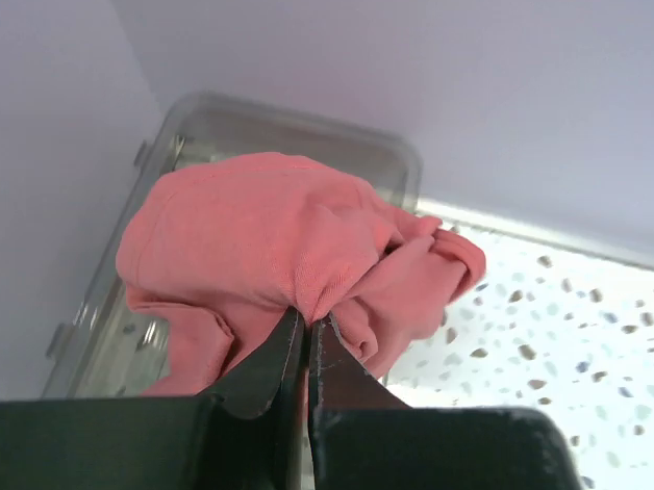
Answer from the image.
Taking 56 centimetres as the threshold, is pixel (67,384) beyond it from the camera?
=> No
Between pixel (354,129) and pixel (332,76), which is at greater depth?
=> pixel (354,129)
Please tell me the depth of pixel (483,69) as seen from the camera. Measure in centimeters. Round it. Number only.
=> 36
Can you tell how far pixel (285,340) is from the camera, in centimeters? Round it. Number only.
=> 11
Depth estimate for pixel (447,404), please. Measure in centimeters. Round it. Number only.
=> 3
Compute the depth of pixel (602,21) in camera coordinates. Measure in centimeters. Round it. Number only.
=> 30
